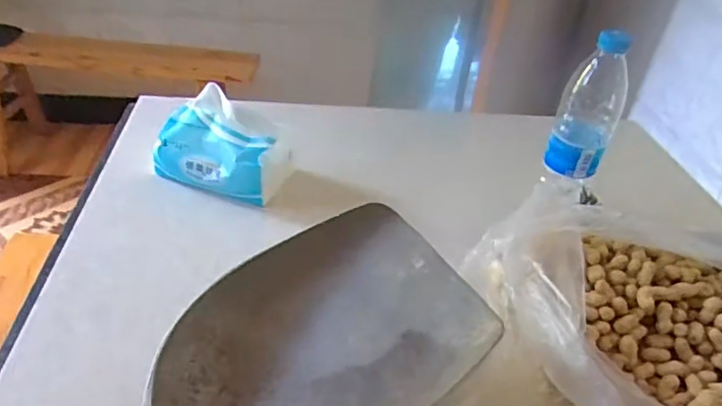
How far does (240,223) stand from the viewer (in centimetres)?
60.8

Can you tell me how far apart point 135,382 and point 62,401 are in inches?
2.04

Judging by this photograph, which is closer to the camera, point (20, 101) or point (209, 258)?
point (209, 258)

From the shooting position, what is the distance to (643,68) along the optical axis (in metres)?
1.497

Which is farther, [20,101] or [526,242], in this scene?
[20,101]

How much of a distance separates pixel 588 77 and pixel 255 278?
1.290ft

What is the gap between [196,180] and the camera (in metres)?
0.632

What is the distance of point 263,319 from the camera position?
46.8cm

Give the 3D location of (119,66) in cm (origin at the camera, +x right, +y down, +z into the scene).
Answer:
(-68.5, -38.6, 159.2)

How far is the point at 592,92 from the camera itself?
59.0 centimetres

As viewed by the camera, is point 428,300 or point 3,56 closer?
point 428,300

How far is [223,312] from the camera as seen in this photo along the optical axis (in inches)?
18.16

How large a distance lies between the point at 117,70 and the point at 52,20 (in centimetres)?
48.4

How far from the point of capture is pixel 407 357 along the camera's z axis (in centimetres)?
42.5

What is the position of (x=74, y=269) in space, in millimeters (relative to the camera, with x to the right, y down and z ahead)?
(-267, 62, 524)

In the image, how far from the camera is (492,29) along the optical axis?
137.2cm

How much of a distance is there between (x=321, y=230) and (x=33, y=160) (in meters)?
1.612

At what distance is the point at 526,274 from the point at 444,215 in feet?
0.616

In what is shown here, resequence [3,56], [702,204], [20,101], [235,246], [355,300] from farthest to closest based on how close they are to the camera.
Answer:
[20,101] > [3,56] > [702,204] > [235,246] > [355,300]

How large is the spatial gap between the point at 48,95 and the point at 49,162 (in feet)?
0.680

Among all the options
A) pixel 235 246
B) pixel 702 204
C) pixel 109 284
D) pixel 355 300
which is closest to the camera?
pixel 355 300

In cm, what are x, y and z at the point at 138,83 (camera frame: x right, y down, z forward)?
(-63.9, -34.2, 161.0)

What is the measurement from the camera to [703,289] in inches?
18.59
